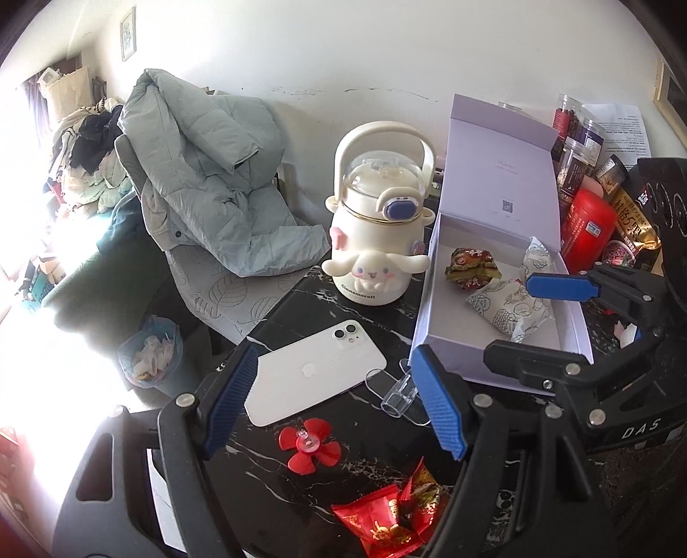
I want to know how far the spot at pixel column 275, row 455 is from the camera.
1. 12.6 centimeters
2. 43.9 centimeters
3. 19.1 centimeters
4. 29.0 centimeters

3.

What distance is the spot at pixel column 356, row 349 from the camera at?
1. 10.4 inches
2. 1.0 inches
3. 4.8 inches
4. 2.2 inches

1.

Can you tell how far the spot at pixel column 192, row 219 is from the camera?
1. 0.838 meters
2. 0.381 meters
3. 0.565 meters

3.

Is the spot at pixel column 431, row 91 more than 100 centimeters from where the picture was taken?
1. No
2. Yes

1.

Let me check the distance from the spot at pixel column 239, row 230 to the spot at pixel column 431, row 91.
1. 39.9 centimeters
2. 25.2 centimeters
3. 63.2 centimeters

3.

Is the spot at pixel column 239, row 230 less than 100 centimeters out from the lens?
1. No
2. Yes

2.

